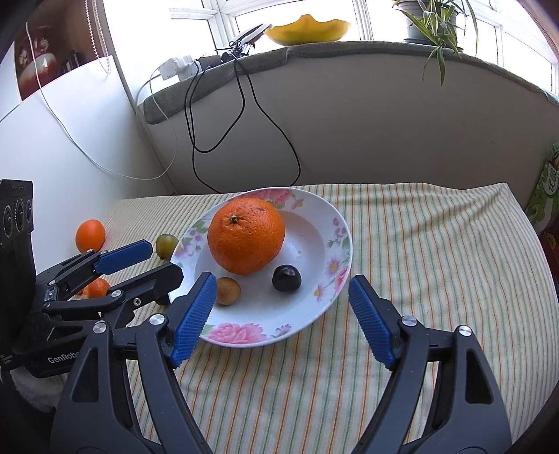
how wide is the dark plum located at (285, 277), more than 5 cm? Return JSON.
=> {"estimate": false}
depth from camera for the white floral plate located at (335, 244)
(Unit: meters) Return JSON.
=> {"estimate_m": 0.183}
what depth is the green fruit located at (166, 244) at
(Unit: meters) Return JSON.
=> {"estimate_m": 0.238}
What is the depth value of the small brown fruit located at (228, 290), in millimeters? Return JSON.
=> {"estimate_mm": 174}
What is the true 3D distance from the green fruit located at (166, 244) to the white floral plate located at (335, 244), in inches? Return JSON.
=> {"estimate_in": 7.7}
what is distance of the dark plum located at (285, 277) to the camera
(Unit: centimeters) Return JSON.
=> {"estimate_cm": 17.1}
